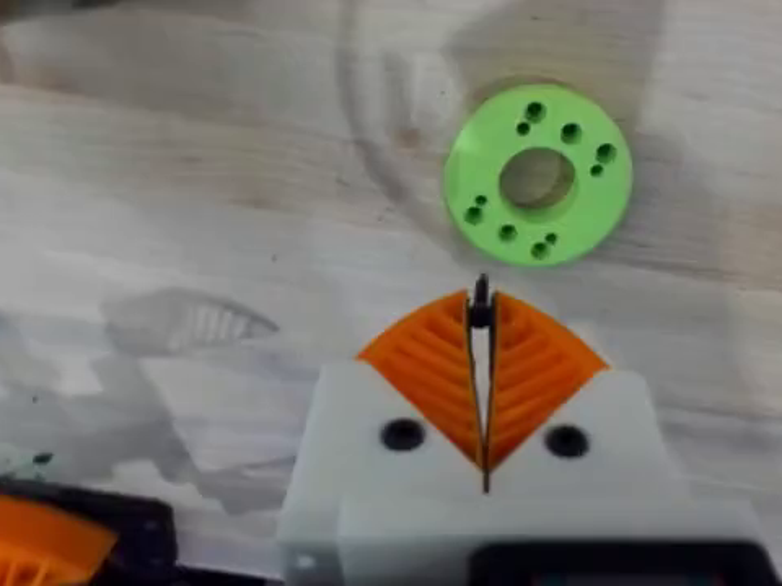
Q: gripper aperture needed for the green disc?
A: 8.8 centimeters.
